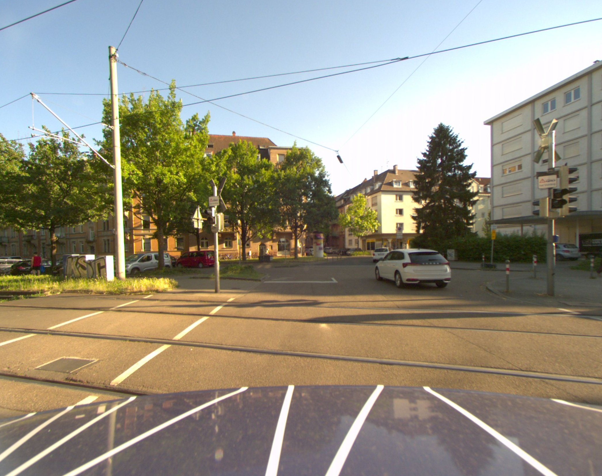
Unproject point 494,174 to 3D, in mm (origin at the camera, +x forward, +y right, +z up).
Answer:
(39008, 27294, 8801)

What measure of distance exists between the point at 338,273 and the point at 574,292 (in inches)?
434

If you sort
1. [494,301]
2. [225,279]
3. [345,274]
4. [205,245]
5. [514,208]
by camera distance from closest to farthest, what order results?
1. [494,301]
2. [225,279]
3. [345,274]
4. [514,208]
5. [205,245]

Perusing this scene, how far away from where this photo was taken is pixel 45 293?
10235mm

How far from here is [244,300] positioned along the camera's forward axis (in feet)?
27.8

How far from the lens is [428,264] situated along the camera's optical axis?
29.1 feet

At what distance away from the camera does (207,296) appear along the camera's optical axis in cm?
926

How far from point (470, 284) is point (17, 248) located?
255 feet

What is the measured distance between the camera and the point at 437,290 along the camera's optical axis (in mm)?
10058

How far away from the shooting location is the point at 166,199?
18.3m

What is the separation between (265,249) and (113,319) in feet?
131

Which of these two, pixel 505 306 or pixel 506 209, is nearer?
pixel 505 306

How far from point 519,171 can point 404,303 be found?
3911cm

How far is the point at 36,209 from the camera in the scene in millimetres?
21864

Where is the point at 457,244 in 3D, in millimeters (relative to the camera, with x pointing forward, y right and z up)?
(25396, 14646, -719)

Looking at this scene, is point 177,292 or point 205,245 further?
point 205,245

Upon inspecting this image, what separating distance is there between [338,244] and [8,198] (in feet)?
208

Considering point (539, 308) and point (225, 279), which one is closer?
point (539, 308)

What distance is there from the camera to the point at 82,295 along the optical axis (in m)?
9.67

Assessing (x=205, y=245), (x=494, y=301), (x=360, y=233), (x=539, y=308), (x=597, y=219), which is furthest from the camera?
(x=360, y=233)

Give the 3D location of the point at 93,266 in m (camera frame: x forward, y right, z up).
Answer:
(11.83, -9.69, -1.32)

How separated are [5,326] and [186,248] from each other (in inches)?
1539

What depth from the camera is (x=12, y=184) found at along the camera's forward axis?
21585 millimetres
